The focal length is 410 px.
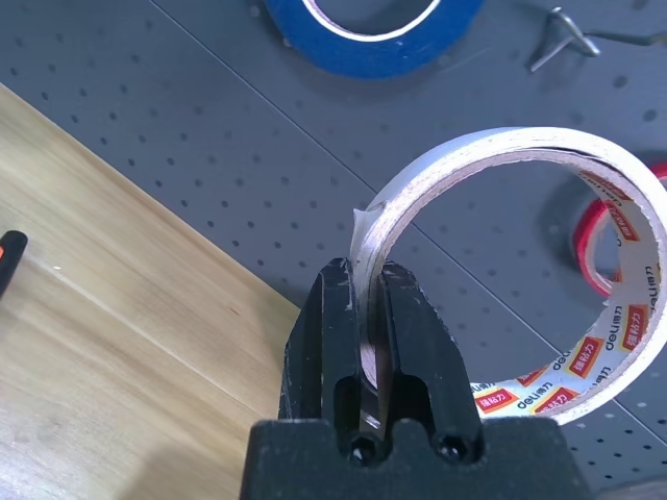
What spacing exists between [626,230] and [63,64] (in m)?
0.34

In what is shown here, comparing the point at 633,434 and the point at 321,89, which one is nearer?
the point at 321,89

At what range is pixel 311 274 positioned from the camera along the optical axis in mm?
325

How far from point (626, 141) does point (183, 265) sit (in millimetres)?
288

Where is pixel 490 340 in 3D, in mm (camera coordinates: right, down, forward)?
(125, 72, 320)

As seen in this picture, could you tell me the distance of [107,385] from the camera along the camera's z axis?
8.65 inches

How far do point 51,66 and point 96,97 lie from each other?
3.5 cm

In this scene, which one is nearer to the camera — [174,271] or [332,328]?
[332,328]

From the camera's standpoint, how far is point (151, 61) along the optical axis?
265 mm

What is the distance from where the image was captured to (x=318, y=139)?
0.873ft

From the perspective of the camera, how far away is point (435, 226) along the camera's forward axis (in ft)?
0.92

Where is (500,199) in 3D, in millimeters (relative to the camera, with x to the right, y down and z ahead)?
(108, -30, 259)

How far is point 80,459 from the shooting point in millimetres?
193

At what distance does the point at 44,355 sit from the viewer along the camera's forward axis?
8.29 inches

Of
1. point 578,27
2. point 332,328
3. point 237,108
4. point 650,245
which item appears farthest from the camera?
point 237,108

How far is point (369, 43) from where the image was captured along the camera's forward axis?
0.710 ft

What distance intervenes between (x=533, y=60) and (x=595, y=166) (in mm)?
142

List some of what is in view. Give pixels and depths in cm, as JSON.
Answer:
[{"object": "white tape roll", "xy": [490, 148], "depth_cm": 10.0}]
